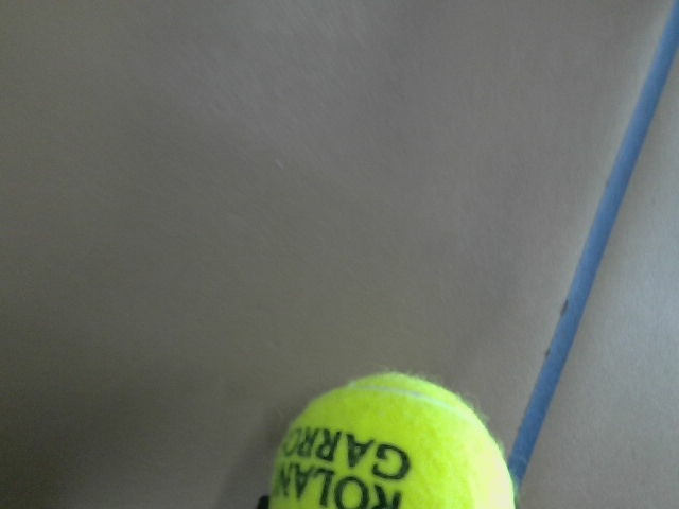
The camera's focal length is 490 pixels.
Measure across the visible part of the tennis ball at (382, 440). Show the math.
Physical size ≈ 5.8 cm
Edge pixels: (283, 440), (493, 440)
Size in pixels = 493 - 283 = 210 px
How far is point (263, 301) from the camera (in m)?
0.177
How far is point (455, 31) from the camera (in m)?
0.191
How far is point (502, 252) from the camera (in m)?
0.202
